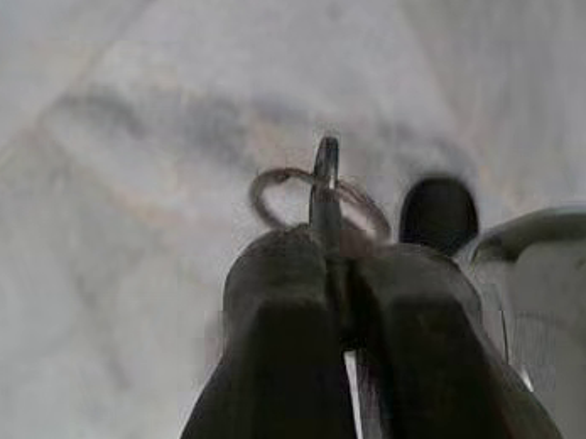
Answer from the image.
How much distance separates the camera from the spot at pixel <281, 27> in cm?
62.1 cm
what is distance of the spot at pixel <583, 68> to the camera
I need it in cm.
60.4 cm
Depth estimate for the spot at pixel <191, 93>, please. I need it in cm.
63.0 cm
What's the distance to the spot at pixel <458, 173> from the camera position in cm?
61.5 cm
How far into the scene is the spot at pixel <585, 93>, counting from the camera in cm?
60.4 cm
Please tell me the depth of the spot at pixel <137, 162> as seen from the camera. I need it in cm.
63.7 cm
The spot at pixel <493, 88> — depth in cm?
61.0 cm
